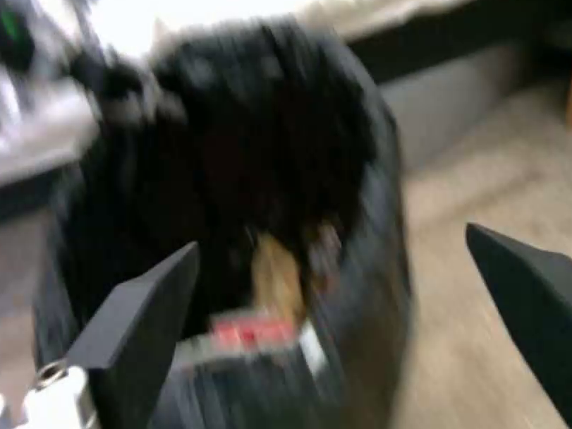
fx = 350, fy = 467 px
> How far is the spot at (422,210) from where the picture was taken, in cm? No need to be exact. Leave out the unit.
76
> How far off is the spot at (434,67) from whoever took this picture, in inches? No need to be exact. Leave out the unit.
30
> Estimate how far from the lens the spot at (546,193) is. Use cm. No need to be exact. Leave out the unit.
73
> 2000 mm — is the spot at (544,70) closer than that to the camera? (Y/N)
Y
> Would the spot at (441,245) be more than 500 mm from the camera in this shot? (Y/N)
Y
